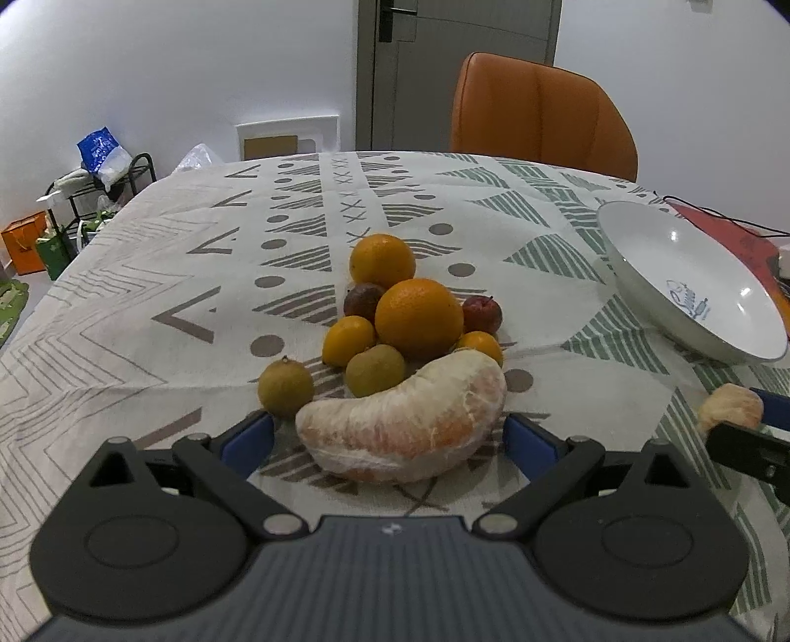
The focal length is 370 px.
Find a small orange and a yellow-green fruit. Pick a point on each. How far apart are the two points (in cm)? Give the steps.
Small orange: pixel (418, 315), depth: about 16.6 cm
Yellow-green fruit: pixel (376, 369), depth: about 15.7 cm
Offset in the image plane: about 3.0 cm
Depth offset = 16.6 - 15.7 = 0.9 cm
Total distance = sqrt(offset in the image plane^2 + depth offset^2) = sqrt(3.0^2 + 0.9^2) = 3.1 cm
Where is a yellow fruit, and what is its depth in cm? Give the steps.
Pixel: (382, 259)
Opposite edges: (350, 254), (415, 267)
Span in the image = sqrt((415 - 350)^2 + (267 - 254)^2) = 66 px
Real span: about 3.7 cm
Depth = focal length * real span / span in the image = 370 * 3.7 / 66 = 20.7 cm
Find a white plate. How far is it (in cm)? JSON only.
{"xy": [684, 279], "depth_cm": 25.9}
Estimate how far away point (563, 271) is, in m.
0.247
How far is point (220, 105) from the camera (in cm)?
126.6
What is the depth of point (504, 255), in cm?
25.7
